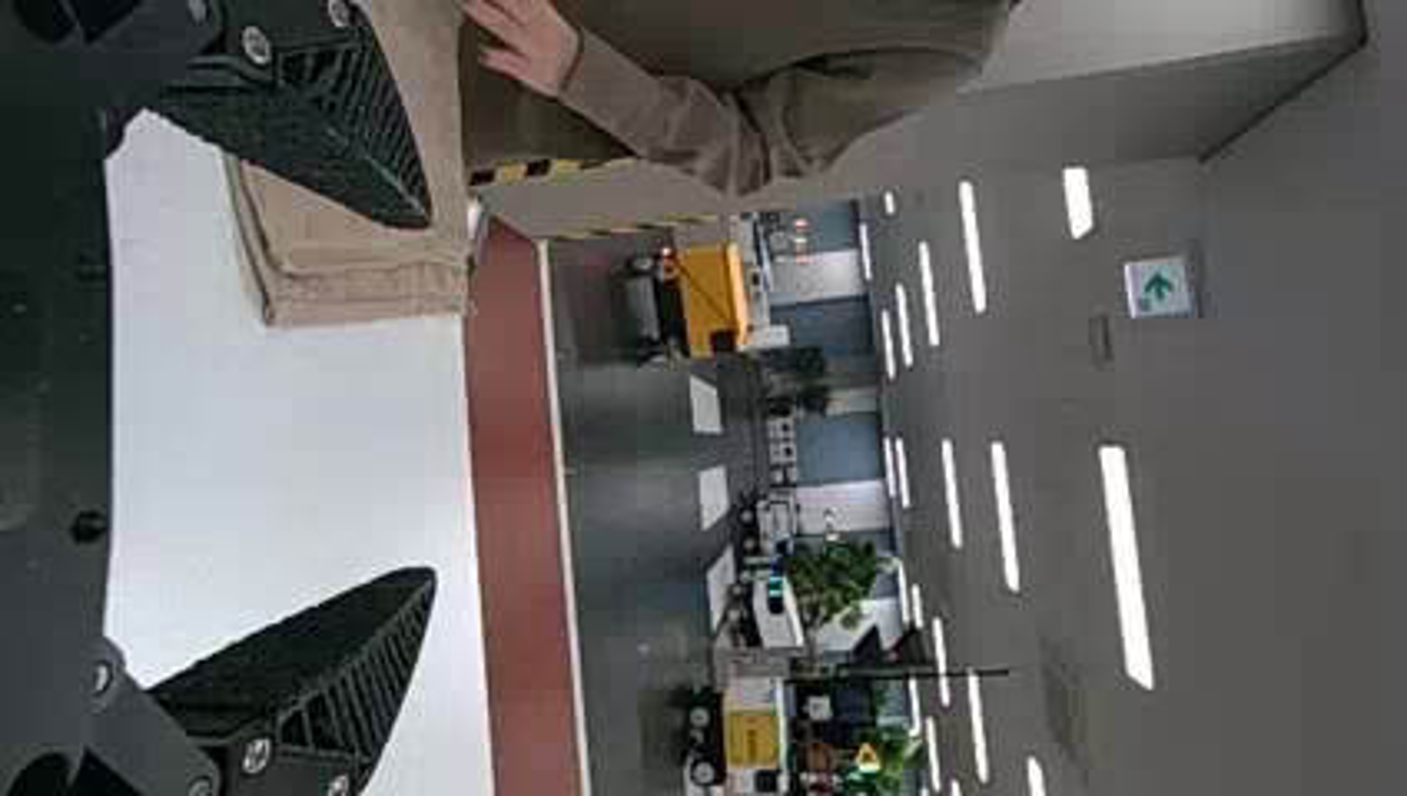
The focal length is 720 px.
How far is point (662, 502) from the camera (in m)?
5.204
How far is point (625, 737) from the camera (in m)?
3.775
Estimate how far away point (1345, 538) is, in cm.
220.7
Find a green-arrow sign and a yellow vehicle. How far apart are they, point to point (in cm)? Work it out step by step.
Green-arrow sign: at (1159, 286), depth ~ 284.7 cm
Yellow vehicle: at (685, 290), depth ~ 479.1 cm
Difference across the image ~ 198.4 cm
Depth difference = 479.1 - 284.7 = 194.4 cm
Total distance = sqrt(difference across the image**2 + depth difference**2) = sqrt(198.4**2 + 194.4**2) = 277.8 cm
